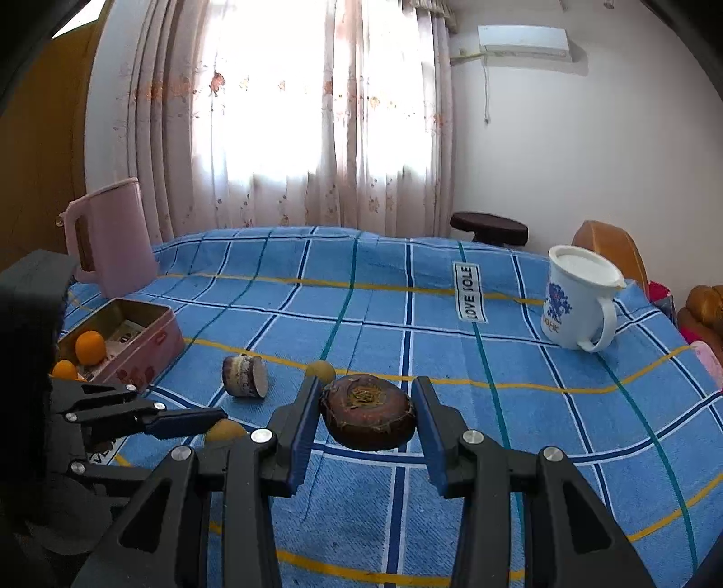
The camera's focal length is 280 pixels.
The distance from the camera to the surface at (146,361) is 20.1 cm.
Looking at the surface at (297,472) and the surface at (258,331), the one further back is the surface at (258,331).
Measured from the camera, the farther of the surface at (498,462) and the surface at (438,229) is the surface at (438,229).
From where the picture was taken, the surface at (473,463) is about 6.7 cm away.
